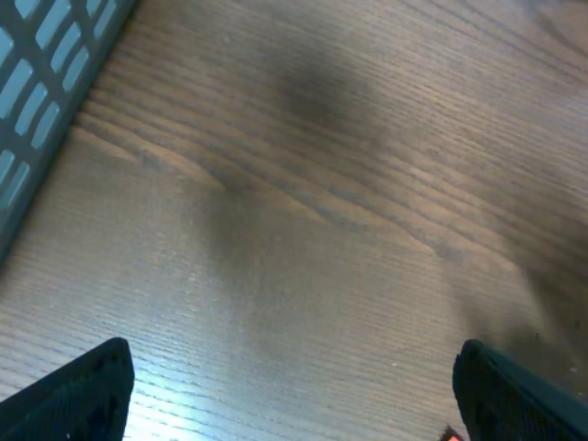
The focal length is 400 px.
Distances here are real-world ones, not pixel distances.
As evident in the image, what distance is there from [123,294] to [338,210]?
0.513ft

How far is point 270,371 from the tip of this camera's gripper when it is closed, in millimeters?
180

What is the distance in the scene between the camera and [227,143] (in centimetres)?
28.2

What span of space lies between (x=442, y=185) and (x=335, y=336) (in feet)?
0.466

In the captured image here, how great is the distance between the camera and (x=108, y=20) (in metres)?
0.234

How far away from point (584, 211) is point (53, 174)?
0.406 m

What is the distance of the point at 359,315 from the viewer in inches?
11.01

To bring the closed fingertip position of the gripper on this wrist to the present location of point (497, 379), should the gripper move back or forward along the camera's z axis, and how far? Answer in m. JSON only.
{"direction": "back", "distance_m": 0.020}

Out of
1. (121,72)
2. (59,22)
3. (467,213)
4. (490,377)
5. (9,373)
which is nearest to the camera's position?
(490,377)

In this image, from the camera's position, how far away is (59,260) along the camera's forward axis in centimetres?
24.9

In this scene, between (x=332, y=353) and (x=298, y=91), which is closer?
(x=332, y=353)

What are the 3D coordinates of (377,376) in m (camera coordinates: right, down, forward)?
(0.058, 0.108, 0.275)

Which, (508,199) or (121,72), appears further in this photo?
(508,199)

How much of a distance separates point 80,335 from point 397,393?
213mm

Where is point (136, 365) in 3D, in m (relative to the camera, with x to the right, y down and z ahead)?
(-0.099, 0.091, 0.248)

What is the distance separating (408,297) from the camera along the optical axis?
289mm

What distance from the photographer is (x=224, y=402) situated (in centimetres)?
25.4

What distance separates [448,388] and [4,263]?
12.11 inches

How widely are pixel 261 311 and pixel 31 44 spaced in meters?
0.192

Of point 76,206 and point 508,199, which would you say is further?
point 508,199

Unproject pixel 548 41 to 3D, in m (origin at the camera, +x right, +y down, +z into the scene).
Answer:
(0.226, -0.159, 0.352)

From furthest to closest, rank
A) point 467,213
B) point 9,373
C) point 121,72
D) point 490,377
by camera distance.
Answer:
1. point 467,213
2. point 121,72
3. point 9,373
4. point 490,377

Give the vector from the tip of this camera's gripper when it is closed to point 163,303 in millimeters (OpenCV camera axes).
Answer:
(-83, 20, 162)

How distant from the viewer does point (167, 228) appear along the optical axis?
26.5 cm

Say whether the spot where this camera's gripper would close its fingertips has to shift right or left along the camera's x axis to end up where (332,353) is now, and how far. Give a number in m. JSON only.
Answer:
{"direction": "right", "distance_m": 0.028}

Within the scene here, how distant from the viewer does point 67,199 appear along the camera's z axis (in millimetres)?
256

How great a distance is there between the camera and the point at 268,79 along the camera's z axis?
296 millimetres
